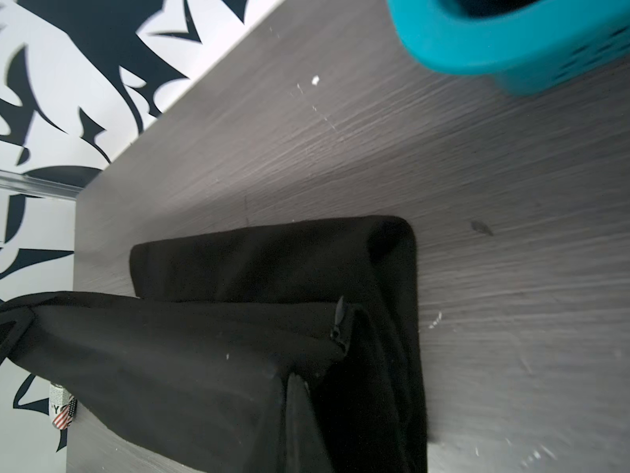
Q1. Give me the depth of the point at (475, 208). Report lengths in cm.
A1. Roughly 17.2 cm.

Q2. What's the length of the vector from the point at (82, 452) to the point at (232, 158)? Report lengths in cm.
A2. That's roughly 62.4 cm.

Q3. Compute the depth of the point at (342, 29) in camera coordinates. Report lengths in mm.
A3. The point at (342, 29) sits about 238 mm away.

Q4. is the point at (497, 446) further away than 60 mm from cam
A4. Yes

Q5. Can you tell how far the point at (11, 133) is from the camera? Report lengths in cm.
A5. It's 44.2 cm away.

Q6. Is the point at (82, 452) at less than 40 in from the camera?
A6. Yes

